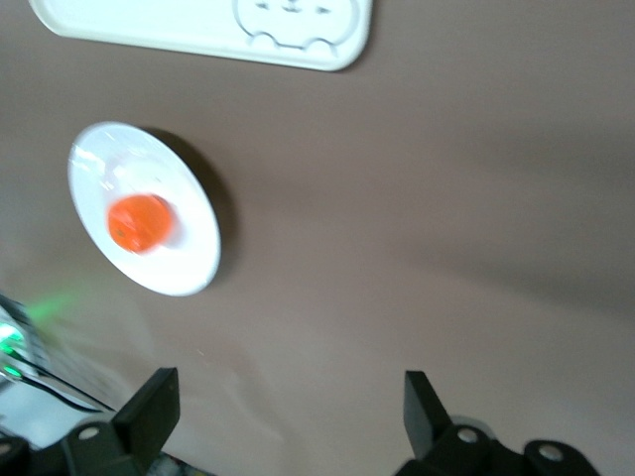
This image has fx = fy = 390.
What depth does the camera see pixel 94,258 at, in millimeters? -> approximately 593 mm
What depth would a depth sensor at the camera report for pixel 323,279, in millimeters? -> approximately 440 mm
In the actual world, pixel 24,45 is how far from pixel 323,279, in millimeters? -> approximately 454 mm
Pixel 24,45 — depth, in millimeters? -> approximately 457 mm
